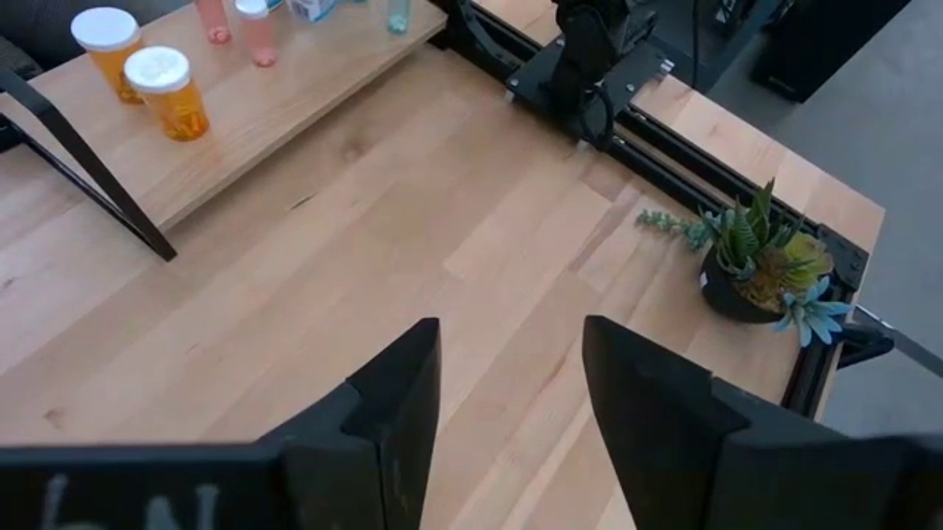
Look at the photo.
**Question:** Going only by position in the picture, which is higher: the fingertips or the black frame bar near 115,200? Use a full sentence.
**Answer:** The black frame bar near 115,200 is higher in the picture.

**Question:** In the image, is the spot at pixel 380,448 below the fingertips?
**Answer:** Yes.

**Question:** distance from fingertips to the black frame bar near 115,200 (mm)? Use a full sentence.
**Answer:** Measured from the fingertips, the black frame bar near 115,200 is 347 millimeters away.

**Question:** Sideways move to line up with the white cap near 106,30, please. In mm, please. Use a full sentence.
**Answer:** With respect to the gripper tips, the lateral displacement of the white cap near 106,30 is 298 millimeters left.

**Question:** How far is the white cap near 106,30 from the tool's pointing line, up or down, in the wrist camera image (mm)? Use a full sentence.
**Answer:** Looking through the wrist camera, the vertical separation between the gripper's forward line and the white cap near 106,30 is 94 millimeters up.

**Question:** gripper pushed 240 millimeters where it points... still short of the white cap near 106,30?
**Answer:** yes

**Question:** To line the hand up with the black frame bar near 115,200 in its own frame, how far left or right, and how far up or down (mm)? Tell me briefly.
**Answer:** Shift 262 millimeters left and 22 millimeters down.

